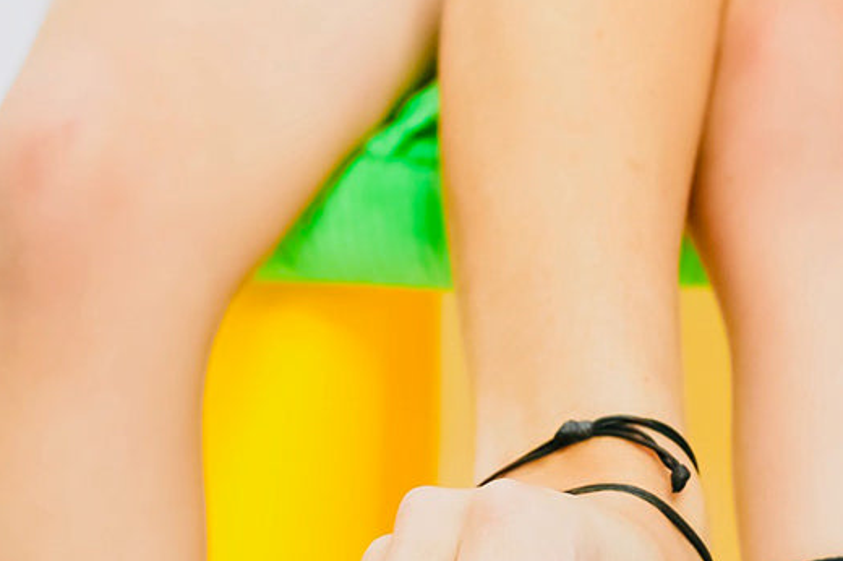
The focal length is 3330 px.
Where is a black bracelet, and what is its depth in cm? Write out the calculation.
Location: (611, 432)
Edge pixels: (483, 477), (689, 443)
Apparent span = √((689 − 483)² + (477 − 443)²) = 209 px
Real span ≈ 5.9 cm
Distance = focal length × real span ÷ apparent span = 3330 × 5.9 ÷ 209 = 94.0 cm
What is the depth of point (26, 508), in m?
1.069
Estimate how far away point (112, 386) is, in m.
1.078
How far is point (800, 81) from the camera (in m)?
1.055
